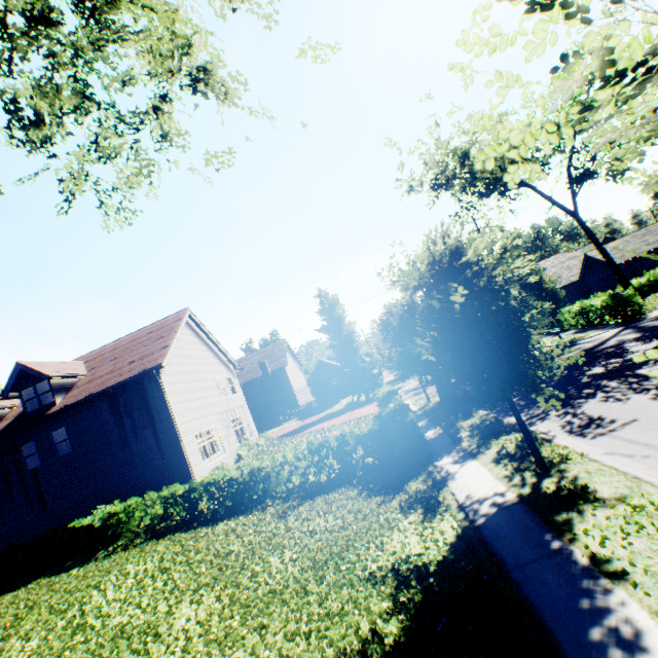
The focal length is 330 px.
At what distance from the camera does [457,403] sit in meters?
17.0

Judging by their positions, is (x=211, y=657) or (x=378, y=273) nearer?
(x=211, y=657)

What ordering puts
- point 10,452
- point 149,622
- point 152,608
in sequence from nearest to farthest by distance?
1. point 149,622
2. point 152,608
3. point 10,452

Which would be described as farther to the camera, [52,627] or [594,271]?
[594,271]

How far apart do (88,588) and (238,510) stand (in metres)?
4.72

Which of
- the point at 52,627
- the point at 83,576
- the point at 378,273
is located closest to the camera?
the point at 52,627

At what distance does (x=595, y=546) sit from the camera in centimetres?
505

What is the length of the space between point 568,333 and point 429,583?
1050 inches

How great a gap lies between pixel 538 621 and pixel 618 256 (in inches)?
1563

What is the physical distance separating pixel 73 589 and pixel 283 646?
879cm

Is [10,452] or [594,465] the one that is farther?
[10,452]

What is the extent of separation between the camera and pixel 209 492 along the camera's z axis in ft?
43.1

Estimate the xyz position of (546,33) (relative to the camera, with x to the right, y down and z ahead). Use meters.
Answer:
(1.09, -1.48, 1.64)

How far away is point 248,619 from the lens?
20.3 feet

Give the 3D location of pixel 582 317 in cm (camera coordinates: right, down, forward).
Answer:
(1910, -89, 2480)

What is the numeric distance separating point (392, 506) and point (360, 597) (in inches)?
137

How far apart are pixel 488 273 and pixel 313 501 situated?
9095 mm

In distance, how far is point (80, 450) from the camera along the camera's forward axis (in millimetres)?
18141

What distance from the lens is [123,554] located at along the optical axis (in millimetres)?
11734

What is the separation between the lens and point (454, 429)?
13.9 meters

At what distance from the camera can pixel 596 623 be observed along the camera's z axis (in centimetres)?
396

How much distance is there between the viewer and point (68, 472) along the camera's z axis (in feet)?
59.4

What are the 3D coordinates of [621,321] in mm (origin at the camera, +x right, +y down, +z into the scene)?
(18809, -496, 21156)
